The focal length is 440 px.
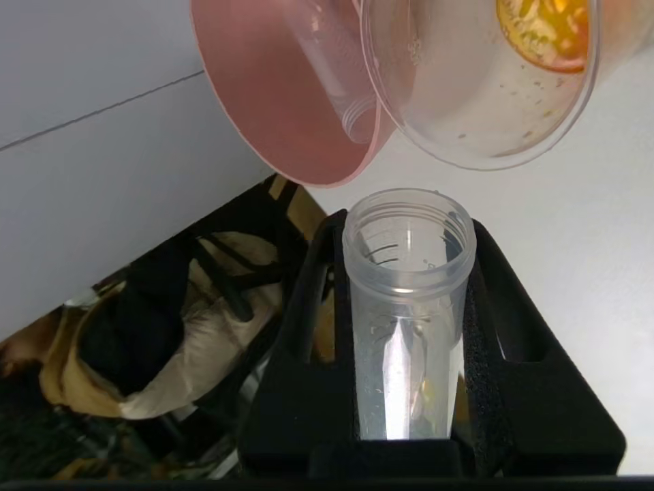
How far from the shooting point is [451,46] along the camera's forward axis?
0.248 m

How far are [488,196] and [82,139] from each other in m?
0.364

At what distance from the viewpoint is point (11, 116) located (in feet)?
1.142

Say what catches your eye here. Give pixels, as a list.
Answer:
- emptied tube [405, 300]

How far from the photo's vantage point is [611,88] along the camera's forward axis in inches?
7.85

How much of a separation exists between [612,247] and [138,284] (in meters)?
0.855

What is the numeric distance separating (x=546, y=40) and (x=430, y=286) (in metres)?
0.168

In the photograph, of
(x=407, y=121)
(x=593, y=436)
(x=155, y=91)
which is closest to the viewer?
(x=593, y=436)

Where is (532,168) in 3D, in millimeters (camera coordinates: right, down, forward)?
(123, -46, 252)

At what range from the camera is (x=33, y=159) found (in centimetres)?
39.9

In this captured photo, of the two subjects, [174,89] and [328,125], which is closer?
[328,125]

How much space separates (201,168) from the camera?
0.630m

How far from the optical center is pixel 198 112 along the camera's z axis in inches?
20.36

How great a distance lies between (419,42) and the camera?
0.858 feet

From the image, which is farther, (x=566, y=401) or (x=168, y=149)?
(x=168, y=149)

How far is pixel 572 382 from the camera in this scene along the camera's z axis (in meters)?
0.070

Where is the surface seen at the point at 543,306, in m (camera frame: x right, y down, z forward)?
(0.155, 0.044, 0.301)

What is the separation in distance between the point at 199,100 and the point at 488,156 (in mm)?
423
